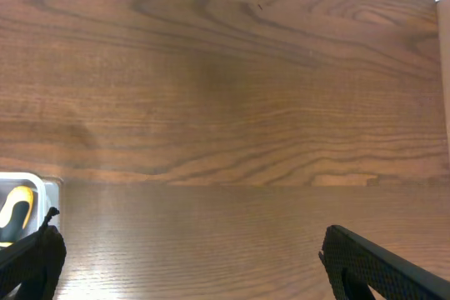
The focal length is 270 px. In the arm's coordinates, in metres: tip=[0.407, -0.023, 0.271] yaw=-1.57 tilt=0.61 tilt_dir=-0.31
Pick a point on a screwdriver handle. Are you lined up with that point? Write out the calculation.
Screwdriver handle: pixel (14, 215)
Spot straight below the gripper: (149, 204)
Offset right in the picture ≈ -0.154 m
Offset up in the picture ≈ -0.010 m
Picture right, in the arm's axes = (cos(yaw), sin(yaw)) = (cos(-1.57), sin(-1.57)) = (0.001, -1.000)
Picture up, in the arm's axes = (-sin(yaw), cos(yaw)) = (1.000, 0.001)
Move = offset right × picture right + offset up × picture up = -0.154 × (0.001, -1.000) + (-0.010) × (1.000, 0.001) = (-0.010, 0.154) m
Target = tip + move = (0.407, -0.023) + (-0.010, 0.154) = (0.397, 0.131) m
Length of the move = √((-0.010)² + 0.154²) = 0.154 m
Lined up (within 0.02 m)? 0.154 ≥ 0.02, so no
